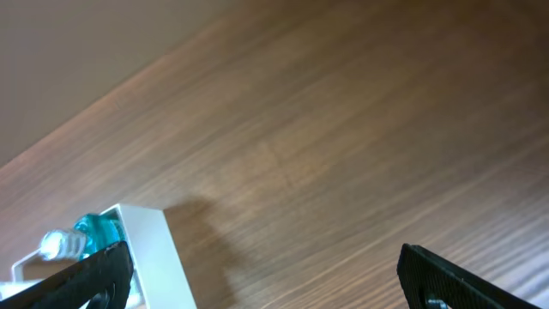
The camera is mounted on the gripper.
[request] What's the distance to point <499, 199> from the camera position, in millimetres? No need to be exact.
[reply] 363 millimeters.
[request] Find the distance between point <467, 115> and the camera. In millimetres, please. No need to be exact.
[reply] 400 millimeters.
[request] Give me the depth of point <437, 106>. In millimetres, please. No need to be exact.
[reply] 414 millimeters.
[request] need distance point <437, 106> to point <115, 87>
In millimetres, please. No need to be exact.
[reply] 600 millimeters.
